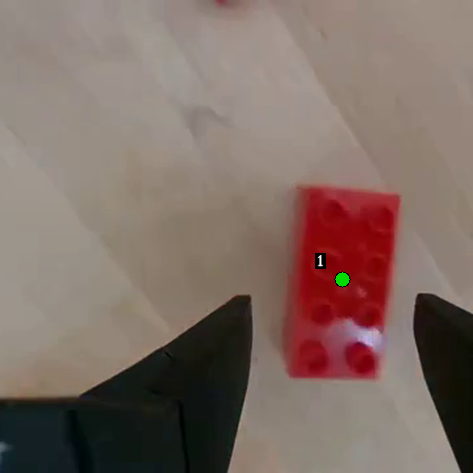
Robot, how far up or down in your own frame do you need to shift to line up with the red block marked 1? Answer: Up 4 mm
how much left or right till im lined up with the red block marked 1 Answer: Right 4 mm
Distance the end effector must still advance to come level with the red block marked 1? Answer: Approx. 11 mm
